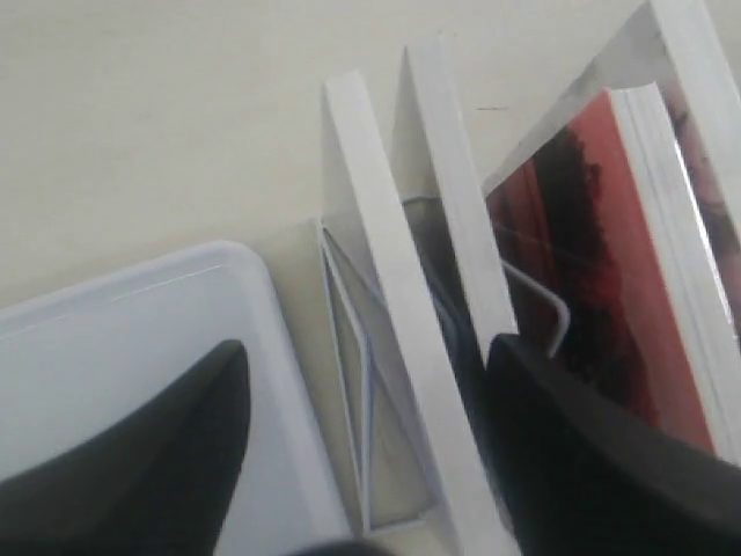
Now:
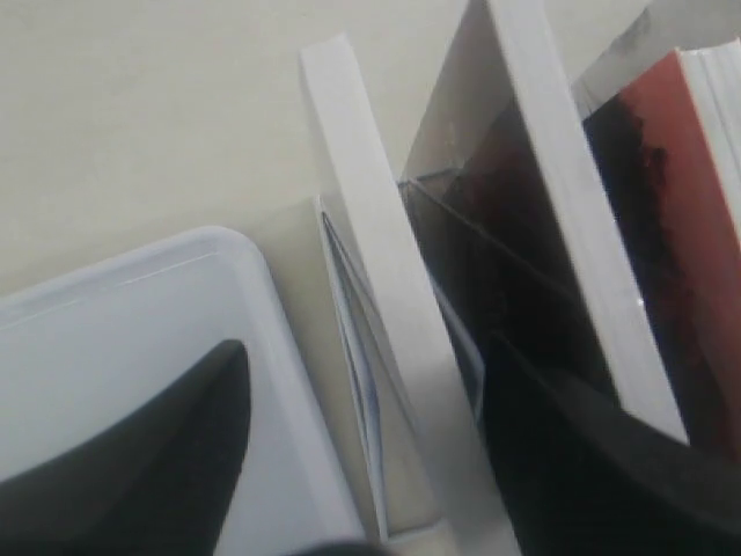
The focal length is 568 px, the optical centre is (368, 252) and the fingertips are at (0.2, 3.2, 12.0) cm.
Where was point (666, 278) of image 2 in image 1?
[602, 267]
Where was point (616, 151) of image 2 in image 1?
[565, 168]
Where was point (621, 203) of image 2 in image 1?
[569, 211]
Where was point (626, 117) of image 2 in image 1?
[573, 142]
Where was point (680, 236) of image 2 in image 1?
[610, 234]
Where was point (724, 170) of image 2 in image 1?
[641, 180]
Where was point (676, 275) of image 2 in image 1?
[609, 264]
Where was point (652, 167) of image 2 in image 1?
[591, 179]
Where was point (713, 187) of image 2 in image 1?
[633, 192]
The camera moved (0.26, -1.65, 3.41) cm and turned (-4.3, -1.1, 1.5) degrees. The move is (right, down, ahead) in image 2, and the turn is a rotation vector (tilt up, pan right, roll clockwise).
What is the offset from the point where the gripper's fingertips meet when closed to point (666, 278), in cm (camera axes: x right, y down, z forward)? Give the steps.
In image 1: (602, 267)
Lens distortion: small
Without the rotation = (602, 267) rotated by (4.3, 1.1, -1.5) degrees = (615, 218)
Disparity in y = 218 - 278 = -60 px
Pixels from centre = 218 - 252 = -34 px
Depth = (focal length * move down - pixels from centre * move ahead) / disparity = (568 * (-1.65) - (-34) * 3.41) / (-60) = (-937.2 - (-115.94)) / (-60) = -821.26 / (-60) = 13.7 cm
Right of the camera = (x - centre x) * depth / focal length = (666 - 368) * 13.7 / 568 = 7.2 cm
Down from the camera = (y - centre y) * depth / focal length = (278 - 252) * 13.7 / 568 = 0.6 cm
Offset = (right, down, depth) - fingertips = (7.2, 0.6, 13.7) - (0.2, 3.2, 12.0) = (7.0, -2.6, 1.7) cm
Between the fingers? no
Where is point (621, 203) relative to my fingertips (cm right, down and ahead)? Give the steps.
In image 1: (569, 211)
Lens distortion: small
Without the rotation = (569, 211) rotated by (4.3, 1.1, -1.5) degrees = (581, 162)
Disparity in y = 162 - 203 = -41 px
Pixels from centre = 162 - 252 = -90 px
Depth = (focal length * move down - pixels from centre * move ahead) / disparity = (568 * (-1.65) - (-90) * 3.41) / (-41) = (-937.2 - (-306.9)) / (-41) = -630.3 / (-41) = 15.4 cm
Right of the camera = (x - centre x) * depth / focal length = (621 - 368) * 15.4 / 568 = 6.9 cm
Down from the camera = (y - centre y) * depth / focal length = (203 - 252) * 15.4 / 568 = -1.3 cm
Offset = (right, down, depth) - fingertips = (6.9, -1.3, 15.4) - (0.2, 3.2, 12.0) = (6.7, -4.5, 3.4) cm
Between the fingers? no
